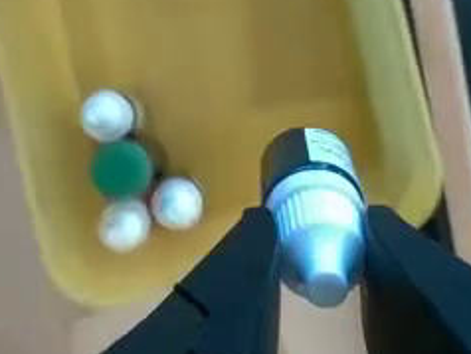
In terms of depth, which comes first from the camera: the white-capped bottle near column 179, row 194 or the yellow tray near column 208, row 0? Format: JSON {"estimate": "white-capped bottle"}
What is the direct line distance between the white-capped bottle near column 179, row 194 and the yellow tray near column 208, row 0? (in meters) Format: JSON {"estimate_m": 0.087}
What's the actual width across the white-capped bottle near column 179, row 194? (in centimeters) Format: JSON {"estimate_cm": 1.8}
